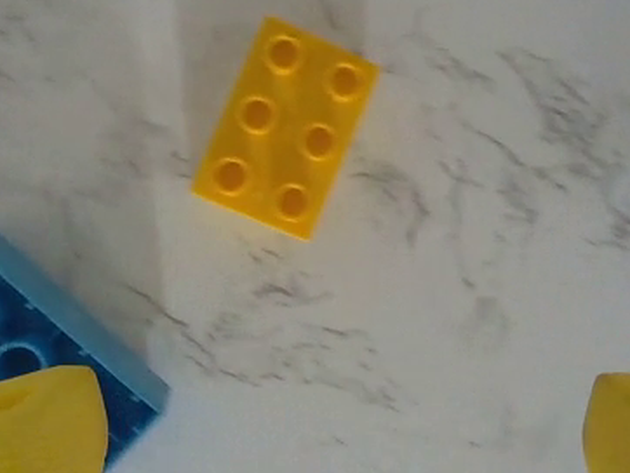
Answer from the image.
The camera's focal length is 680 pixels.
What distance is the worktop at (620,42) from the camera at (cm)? 19.6
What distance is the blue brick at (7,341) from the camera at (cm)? 16.0
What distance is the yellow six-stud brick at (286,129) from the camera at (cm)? 16.5
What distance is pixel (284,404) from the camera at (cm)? 19.2
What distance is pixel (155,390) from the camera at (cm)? 17.4
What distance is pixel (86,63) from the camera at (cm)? 17.9
